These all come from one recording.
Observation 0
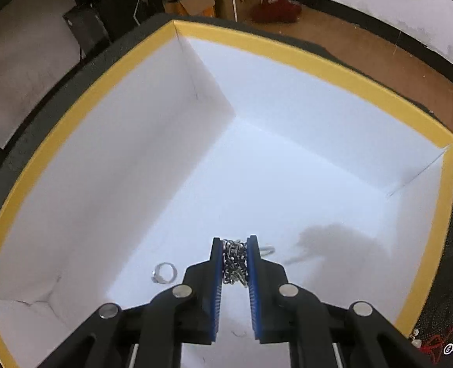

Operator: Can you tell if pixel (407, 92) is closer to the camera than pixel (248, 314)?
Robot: no
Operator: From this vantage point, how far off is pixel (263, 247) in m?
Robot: 0.193m
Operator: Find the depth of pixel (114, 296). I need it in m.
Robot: 0.188m
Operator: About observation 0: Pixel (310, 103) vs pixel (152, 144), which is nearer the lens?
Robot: pixel (310, 103)
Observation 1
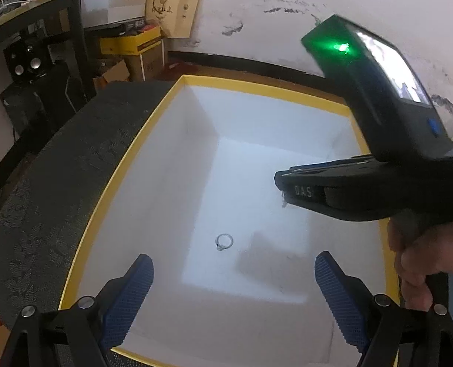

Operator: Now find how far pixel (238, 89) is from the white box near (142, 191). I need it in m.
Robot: 0.177m
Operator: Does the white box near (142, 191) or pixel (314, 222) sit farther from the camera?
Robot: pixel (314, 222)
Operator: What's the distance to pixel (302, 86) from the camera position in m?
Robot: 1.445m
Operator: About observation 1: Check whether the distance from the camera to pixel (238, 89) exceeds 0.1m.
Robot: yes
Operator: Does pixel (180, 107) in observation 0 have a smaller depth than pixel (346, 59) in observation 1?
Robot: no
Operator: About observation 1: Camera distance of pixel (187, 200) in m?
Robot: 0.284m
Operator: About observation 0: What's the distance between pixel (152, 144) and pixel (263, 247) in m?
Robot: 0.153m
